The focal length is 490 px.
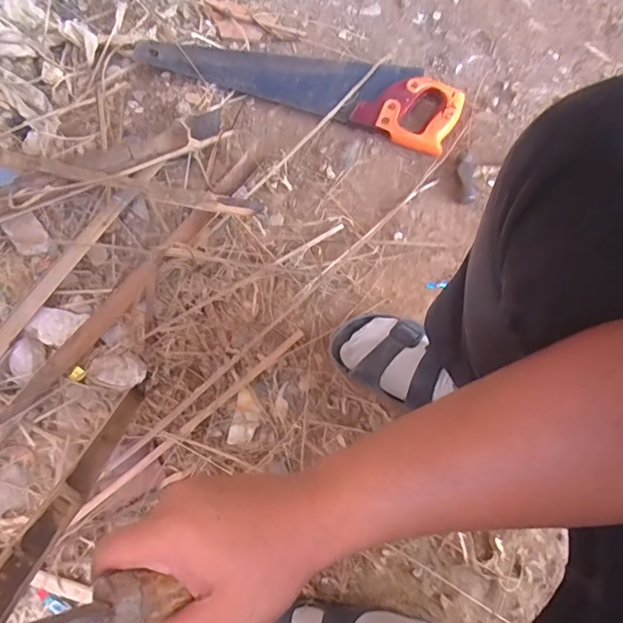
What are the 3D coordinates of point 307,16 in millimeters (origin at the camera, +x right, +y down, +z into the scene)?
(-6, -517, 859)

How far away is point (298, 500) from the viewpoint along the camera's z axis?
274mm

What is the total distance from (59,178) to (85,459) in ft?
1.392

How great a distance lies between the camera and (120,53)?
83.8 centimetres

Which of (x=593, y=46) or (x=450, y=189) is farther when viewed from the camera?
(x=593, y=46)

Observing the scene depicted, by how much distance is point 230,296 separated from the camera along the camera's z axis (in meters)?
0.695

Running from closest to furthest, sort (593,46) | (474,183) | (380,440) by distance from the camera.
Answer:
(380,440)
(474,183)
(593,46)

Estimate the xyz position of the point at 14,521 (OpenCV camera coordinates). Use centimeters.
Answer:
(-35.2, 24.9, 58.1)

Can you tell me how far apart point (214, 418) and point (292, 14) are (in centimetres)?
70.5

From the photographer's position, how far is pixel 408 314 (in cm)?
70.9

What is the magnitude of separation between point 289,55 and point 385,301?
45.5 centimetres

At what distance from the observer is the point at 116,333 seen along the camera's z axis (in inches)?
26.76

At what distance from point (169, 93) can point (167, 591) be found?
2.496ft

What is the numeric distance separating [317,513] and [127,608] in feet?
0.342

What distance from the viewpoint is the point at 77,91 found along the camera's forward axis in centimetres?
84.5

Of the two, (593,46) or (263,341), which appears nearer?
(263,341)

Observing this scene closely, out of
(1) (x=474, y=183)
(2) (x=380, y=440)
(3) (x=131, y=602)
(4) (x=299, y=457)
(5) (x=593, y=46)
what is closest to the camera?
(3) (x=131, y=602)

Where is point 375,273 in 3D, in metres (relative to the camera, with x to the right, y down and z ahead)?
(0.095, -0.057, 0.725)

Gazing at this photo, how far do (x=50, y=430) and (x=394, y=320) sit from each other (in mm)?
468

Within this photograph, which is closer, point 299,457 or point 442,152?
point 299,457

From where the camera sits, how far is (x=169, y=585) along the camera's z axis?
0.256 m

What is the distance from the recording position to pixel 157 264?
66.2 centimetres

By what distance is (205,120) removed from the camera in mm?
765
